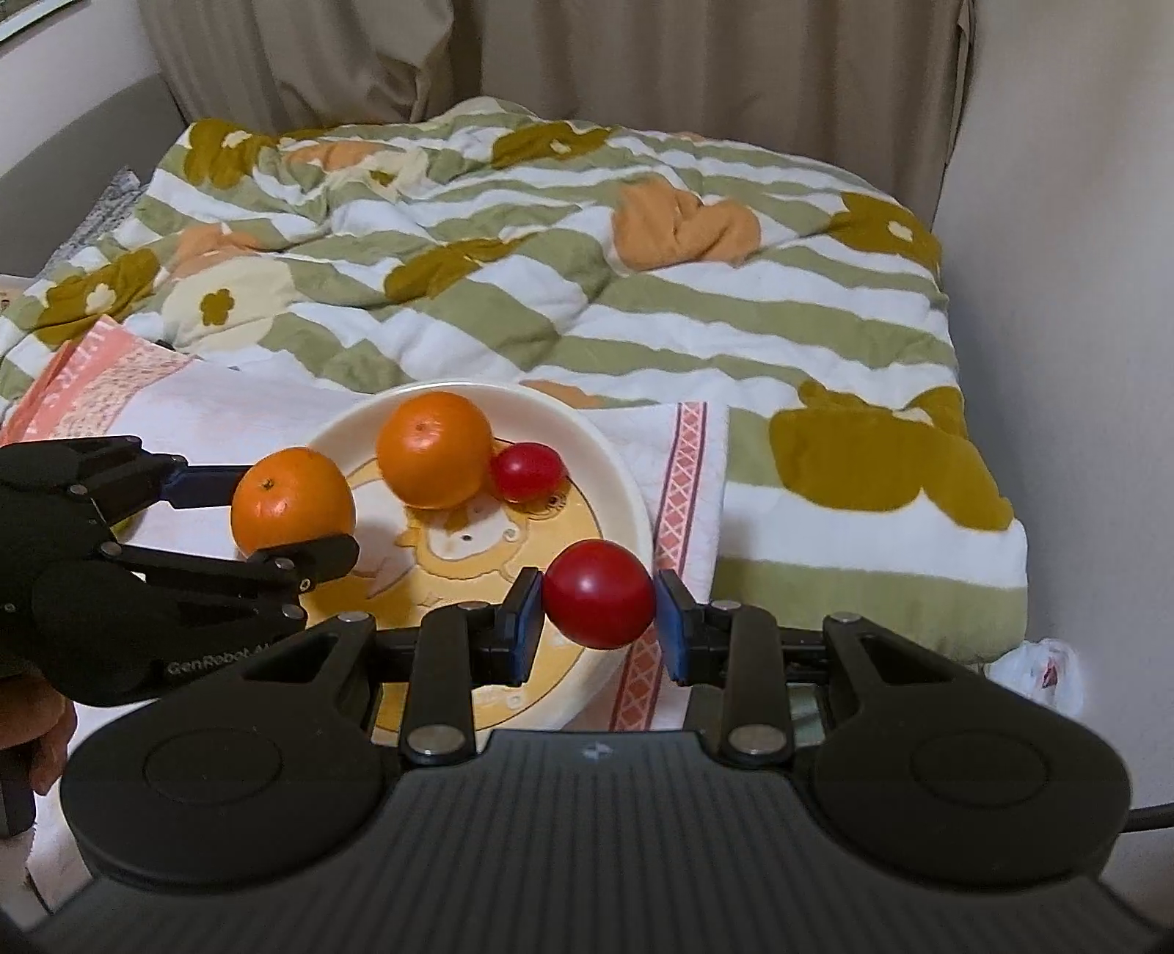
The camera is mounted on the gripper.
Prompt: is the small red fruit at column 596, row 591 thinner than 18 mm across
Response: No.

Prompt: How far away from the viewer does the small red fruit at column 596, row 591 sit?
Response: 132 mm.

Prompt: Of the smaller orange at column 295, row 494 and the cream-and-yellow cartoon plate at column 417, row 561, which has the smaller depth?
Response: The smaller orange.

